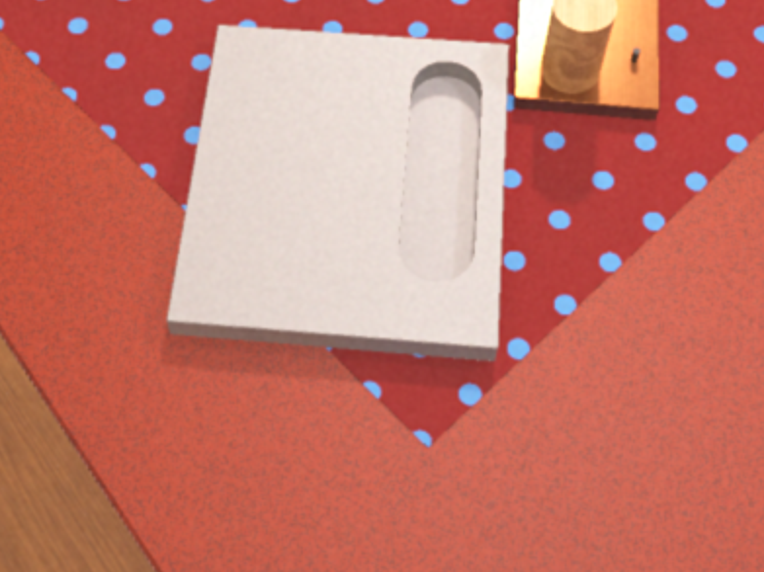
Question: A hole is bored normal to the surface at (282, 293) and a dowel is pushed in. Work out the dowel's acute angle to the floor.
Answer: 90°.

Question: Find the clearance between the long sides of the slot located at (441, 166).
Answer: 3.8 centimetres.

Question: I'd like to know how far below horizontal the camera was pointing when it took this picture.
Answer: 64°.

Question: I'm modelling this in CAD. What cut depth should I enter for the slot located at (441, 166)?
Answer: 1.5 centimetres.

